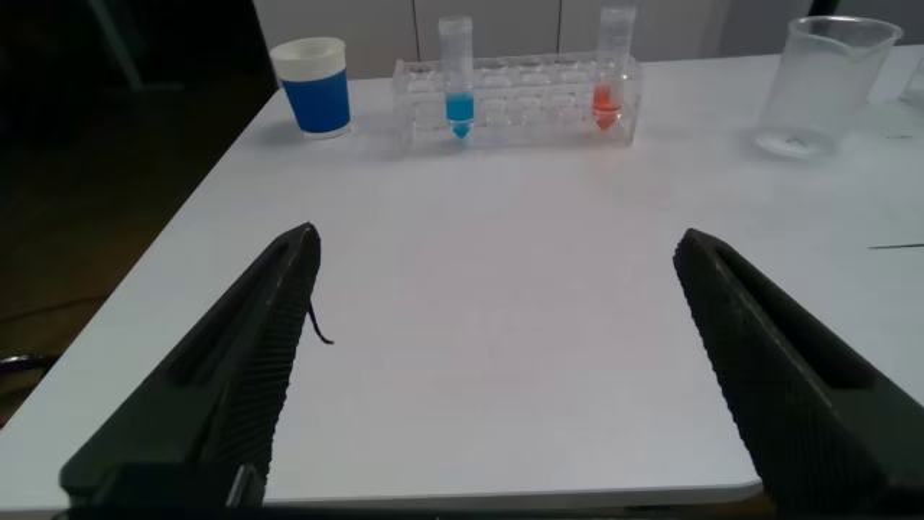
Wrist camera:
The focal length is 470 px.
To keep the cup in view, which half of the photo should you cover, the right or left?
right
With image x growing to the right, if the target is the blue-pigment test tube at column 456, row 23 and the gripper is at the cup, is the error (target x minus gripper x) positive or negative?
positive
